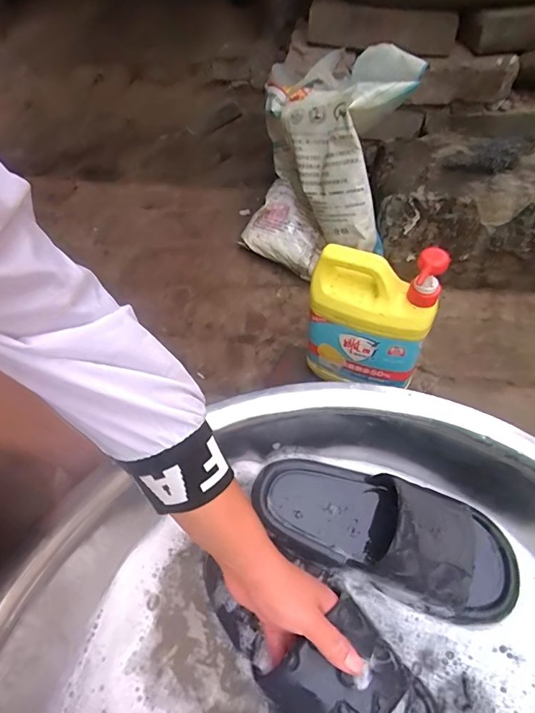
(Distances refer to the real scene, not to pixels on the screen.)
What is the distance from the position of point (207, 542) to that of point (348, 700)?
6.69 inches

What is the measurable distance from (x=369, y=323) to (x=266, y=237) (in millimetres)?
346

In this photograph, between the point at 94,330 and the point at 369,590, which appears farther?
the point at 369,590

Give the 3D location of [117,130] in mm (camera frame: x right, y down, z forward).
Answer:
(-402, -606, 1181)

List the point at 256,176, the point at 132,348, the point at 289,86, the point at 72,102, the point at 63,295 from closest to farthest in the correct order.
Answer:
the point at 63,295 < the point at 132,348 < the point at 289,86 < the point at 256,176 < the point at 72,102

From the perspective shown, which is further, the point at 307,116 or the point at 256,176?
the point at 256,176

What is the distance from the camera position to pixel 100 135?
115.6 centimetres

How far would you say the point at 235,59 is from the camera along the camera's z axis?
1219 millimetres

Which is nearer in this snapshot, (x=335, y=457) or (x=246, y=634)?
(x=246, y=634)

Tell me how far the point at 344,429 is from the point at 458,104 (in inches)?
22.94

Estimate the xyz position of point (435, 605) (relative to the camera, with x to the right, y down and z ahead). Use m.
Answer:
(0.156, 0.231, 0.410)

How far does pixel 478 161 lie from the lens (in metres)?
0.655

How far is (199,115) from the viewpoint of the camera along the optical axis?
3.904 feet

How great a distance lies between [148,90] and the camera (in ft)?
3.953

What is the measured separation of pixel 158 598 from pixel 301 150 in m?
0.621

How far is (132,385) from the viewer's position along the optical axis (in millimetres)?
303

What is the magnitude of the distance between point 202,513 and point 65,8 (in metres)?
1.979

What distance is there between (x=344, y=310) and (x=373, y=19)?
1.581ft

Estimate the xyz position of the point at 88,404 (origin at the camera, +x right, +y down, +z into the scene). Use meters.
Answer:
(-0.118, 0.032, 0.292)

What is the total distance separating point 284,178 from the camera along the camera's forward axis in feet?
2.761

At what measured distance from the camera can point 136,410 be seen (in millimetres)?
306

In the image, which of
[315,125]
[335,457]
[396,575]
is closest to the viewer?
[396,575]

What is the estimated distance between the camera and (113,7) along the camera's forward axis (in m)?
1.641
